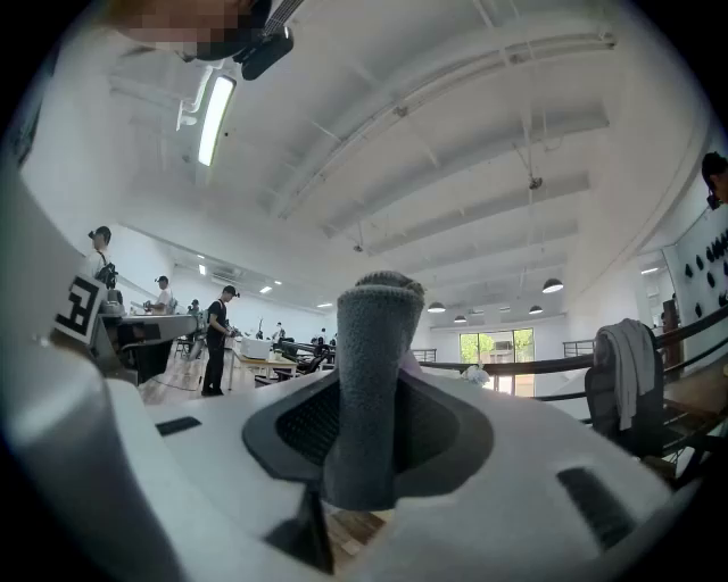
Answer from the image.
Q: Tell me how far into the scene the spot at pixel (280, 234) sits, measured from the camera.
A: The camera is 12 feet from the spot at pixel (280, 234).
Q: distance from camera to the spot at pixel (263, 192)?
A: Somewhere near 9 feet.
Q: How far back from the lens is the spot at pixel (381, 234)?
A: The spot at pixel (381, 234) sits about 13 feet away.
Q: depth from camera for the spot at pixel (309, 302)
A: I'd say 20 feet.
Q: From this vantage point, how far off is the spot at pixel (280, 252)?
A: It's about 11 feet away.
